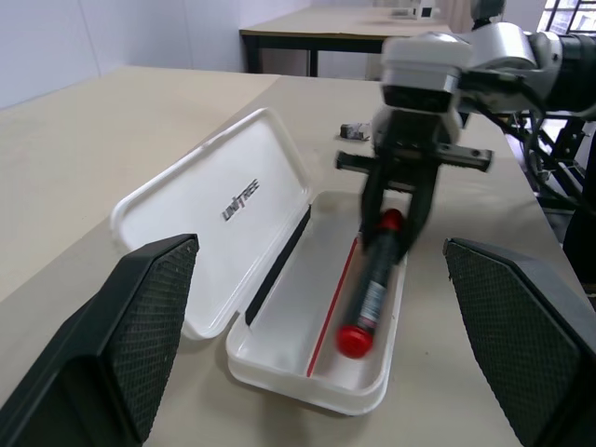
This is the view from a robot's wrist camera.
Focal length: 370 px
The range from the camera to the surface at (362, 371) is 193 millimetres.
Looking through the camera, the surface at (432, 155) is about 234 millimetres away.
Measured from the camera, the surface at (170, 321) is 80 millimetres away.
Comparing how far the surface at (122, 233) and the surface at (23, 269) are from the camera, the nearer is the surface at (122, 233).
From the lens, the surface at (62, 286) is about 263 millimetres away.
